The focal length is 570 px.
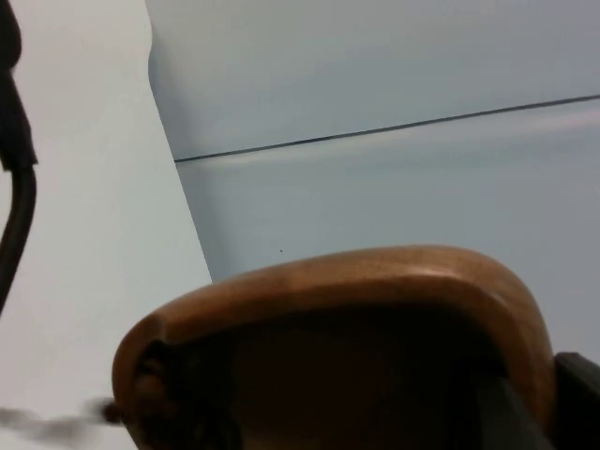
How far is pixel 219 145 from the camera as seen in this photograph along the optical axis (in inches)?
22.27

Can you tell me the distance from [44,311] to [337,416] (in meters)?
0.33

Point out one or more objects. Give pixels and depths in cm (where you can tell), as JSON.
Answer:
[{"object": "cup", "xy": [375, 299], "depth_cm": 11.3}, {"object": "bean", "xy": [111, 409]}]

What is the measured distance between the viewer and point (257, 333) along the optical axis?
0.432 feet

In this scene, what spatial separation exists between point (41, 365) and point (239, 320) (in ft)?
1.12

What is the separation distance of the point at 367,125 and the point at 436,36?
90mm

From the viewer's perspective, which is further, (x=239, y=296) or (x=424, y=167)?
(x=424, y=167)

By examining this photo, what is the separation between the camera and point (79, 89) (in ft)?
1.49

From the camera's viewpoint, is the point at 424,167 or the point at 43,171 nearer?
the point at 43,171

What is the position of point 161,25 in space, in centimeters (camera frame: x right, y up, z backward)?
(-12.9, 20.3, -54.1)

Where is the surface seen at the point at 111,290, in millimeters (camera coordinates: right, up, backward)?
(-153, -40, -467)

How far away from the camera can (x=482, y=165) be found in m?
0.47

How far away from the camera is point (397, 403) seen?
13.6 cm

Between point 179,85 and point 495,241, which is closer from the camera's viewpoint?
point 495,241

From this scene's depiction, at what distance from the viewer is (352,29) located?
18.34 inches

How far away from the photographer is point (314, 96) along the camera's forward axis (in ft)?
1.65

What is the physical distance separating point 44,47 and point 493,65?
33.5cm

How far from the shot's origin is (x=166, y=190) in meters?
0.53
